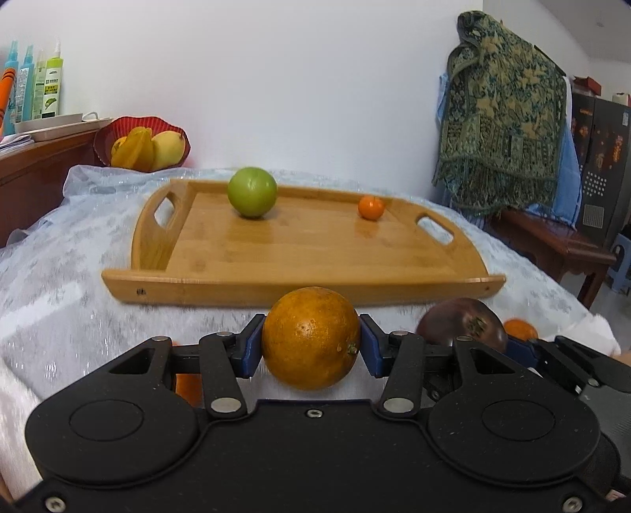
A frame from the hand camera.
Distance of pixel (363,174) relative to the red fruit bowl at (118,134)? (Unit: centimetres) Approximately 65.8 cm.
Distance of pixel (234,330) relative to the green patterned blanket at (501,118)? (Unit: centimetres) Approximately 95.2 cm.
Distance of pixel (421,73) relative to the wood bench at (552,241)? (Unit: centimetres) Approximately 59.5 cm.
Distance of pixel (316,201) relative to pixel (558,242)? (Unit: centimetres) Approximately 62.8 cm.
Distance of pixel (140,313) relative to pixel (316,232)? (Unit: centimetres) Approximately 21.6 cm.
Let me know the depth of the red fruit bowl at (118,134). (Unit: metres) Approximately 0.517 m.
